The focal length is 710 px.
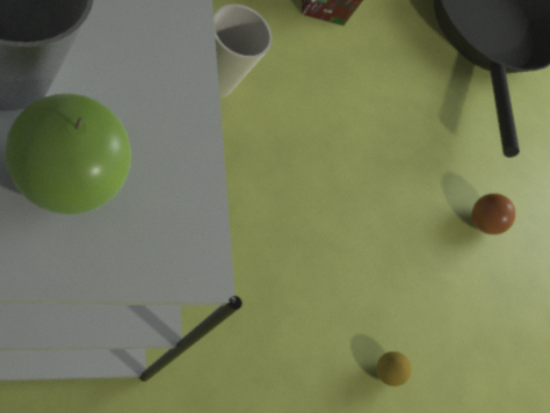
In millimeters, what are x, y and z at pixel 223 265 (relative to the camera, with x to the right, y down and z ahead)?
(-36, 41, 489)

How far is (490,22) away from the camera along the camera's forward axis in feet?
3.753

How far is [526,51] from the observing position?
45.29 inches

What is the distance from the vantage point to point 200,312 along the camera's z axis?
769 millimetres

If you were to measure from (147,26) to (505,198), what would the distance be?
0.575 meters

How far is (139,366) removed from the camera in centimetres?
71.3

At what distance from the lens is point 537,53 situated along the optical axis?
1.144 m

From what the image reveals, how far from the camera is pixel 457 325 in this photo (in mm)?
893

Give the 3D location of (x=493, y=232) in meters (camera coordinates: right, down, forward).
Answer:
(0.290, 0.035, 0.938)

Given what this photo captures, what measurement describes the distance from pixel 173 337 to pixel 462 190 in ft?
1.762

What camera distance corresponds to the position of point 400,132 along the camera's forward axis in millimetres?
983

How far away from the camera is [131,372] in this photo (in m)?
0.707

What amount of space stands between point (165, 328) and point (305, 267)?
0.279m
